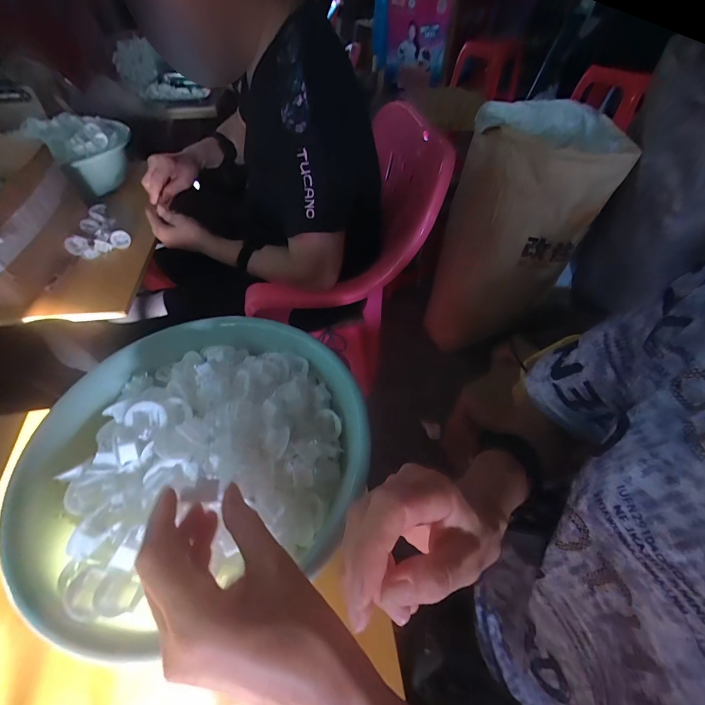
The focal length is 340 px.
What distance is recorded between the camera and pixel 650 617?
203 millimetres

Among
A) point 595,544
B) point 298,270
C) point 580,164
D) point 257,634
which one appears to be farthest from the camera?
point 580,164

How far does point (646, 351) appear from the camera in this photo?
0.23m

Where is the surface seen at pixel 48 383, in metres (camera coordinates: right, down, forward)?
(-0.878, 0.091, 0.990)

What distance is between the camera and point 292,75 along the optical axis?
42.1cm

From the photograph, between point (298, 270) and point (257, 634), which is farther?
point (298, 270)

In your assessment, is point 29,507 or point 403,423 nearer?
point 29,507

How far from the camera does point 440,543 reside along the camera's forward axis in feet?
0.62

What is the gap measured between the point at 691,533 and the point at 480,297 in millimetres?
868

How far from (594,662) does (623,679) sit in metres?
0.03

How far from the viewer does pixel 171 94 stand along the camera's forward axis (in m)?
1.19

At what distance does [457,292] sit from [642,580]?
0.87 m

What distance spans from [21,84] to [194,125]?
56.0cm

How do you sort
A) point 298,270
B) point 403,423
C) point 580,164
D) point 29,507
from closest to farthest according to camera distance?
point 29,507, point 298,270, point 580,164, point 403,423

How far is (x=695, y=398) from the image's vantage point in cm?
19.9

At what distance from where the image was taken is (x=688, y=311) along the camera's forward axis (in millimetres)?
211

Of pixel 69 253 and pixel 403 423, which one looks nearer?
pixel 69 253

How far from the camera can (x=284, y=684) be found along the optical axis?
163 mm

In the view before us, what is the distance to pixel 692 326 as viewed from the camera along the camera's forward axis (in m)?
0.20

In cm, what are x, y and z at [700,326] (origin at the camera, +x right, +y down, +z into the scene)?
(20.2, -1.5, 19.9)

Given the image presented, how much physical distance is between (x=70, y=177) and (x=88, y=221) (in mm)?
79

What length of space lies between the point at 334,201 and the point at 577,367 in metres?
0.65

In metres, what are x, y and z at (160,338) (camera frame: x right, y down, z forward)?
(-0.219, -0.016, 0.390)
